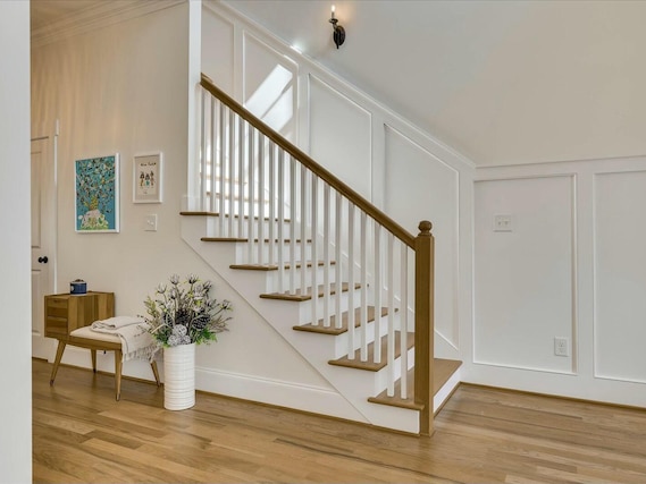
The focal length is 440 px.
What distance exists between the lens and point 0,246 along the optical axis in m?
1.54

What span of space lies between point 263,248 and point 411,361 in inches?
50.6

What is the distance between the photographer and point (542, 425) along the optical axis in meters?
2.48

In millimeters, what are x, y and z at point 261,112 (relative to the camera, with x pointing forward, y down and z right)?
(3850, -1123, -533)

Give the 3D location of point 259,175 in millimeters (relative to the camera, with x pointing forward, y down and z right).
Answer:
(2892, -436, -415)

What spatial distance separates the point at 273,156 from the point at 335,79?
1.04 metres

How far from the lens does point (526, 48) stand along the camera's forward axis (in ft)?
9.29

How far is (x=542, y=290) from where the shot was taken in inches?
117

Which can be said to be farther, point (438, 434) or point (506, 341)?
point (506, 341)

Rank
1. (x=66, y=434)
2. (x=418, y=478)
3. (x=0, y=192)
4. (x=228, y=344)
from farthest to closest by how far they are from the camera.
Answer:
1. (x=228, y=344)
2. (x=66, y=434)
3. (x=418, y=478)
4. (x=0, y=192)

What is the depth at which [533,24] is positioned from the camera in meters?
2.78

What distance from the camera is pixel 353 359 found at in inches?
99.6

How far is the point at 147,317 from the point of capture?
3.24 meters

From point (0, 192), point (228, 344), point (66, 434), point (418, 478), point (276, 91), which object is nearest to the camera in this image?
point (0, 192)

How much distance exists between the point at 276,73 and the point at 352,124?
2.80ft

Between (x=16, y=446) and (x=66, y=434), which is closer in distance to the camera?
(x=16, y=446)

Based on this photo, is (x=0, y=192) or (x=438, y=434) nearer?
(x=0, y=192)

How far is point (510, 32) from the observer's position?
112 inches

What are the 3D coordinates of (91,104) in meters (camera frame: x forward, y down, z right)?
(3.58, -1.11, -1.87)

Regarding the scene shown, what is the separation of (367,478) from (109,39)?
11.8 ft

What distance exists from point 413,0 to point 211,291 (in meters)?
2.46

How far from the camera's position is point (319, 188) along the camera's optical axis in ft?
12.7

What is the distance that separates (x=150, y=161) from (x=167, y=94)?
50cm
